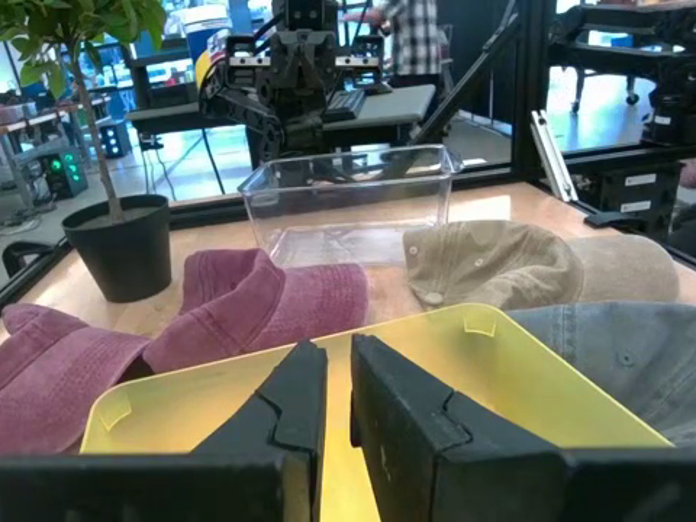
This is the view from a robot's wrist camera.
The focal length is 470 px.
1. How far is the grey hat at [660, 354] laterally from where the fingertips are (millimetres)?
right 208 millimetres
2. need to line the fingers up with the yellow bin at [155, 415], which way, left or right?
left
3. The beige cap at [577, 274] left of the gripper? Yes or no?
no
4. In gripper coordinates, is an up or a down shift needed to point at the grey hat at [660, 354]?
down
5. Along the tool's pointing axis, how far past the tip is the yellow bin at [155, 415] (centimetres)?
approx. 15.3 centimetres
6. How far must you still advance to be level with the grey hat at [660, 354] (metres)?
approx. 0.144 metres
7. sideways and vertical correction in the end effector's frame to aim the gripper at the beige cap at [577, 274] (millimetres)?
right 215 millimetres / down 76 millimetres
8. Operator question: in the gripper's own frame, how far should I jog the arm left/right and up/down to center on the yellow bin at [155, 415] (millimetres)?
left 97 millimetres / down 137 millimetres
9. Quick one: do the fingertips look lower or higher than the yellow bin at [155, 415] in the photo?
higher
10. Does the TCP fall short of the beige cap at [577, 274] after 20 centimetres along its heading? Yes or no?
yes
